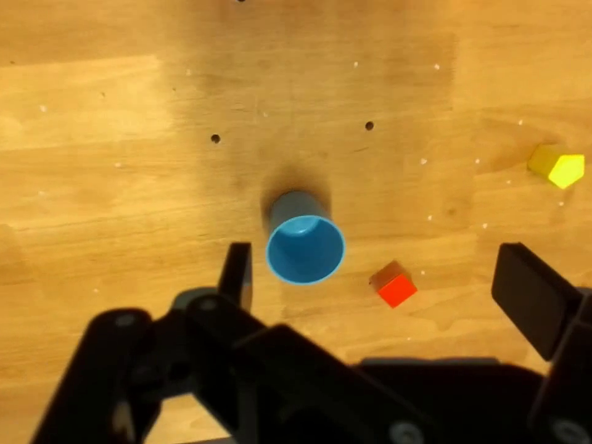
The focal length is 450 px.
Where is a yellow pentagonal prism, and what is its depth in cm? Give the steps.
Position in the image: (559, 166)
Edges: (530, 155), (582, 175)
Size in pixels = √((582 - 530)² + (175 - 155)²) = 56 px
Actual size ≈ 6.0 cm
Depth = focal length × actual size / size in pixels = 450 × 6.0 / 56 = 48.2 cm
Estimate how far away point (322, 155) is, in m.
0.488
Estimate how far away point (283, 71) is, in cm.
44.7
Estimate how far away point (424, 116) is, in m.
0.480
